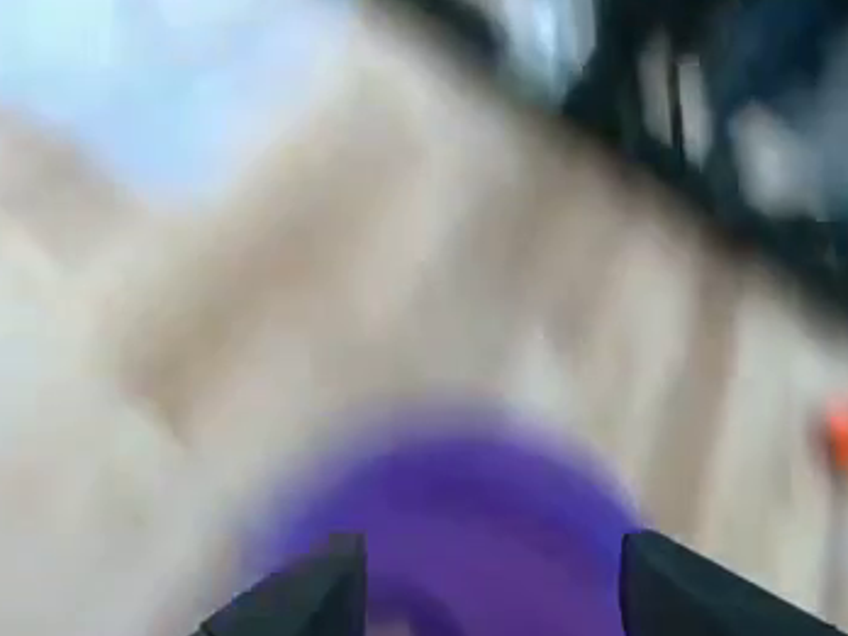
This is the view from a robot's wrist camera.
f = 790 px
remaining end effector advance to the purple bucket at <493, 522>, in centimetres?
16.9 cm
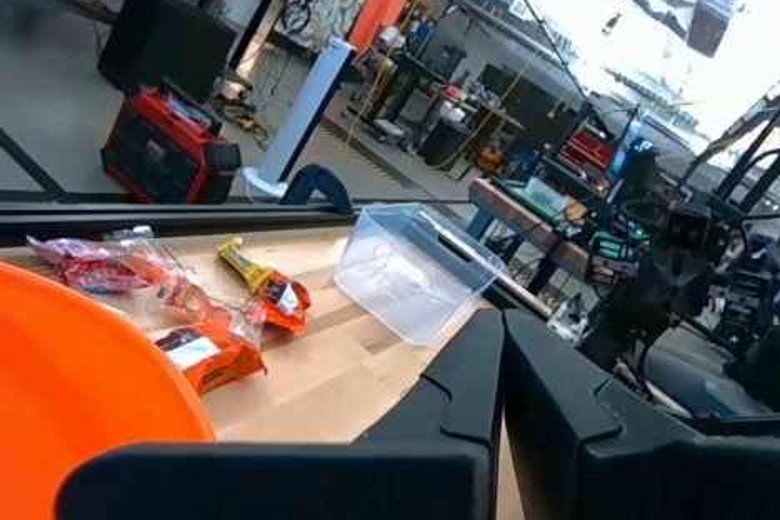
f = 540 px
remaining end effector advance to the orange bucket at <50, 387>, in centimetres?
4.9 cm
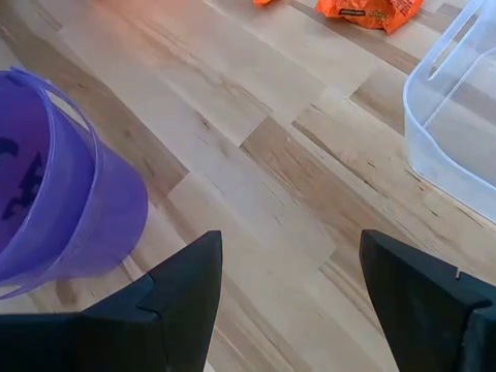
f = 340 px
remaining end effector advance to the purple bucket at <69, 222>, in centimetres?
9.0 cm
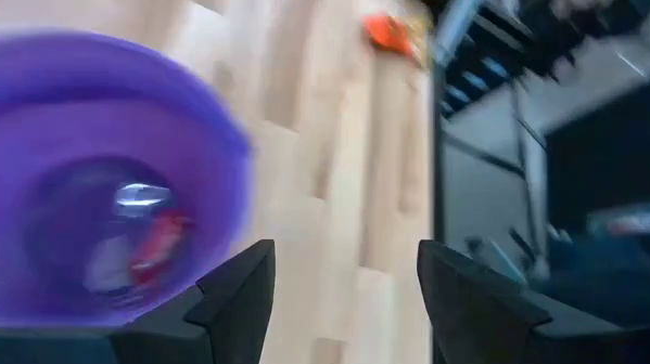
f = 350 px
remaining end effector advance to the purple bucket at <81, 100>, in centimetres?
11.3 cm
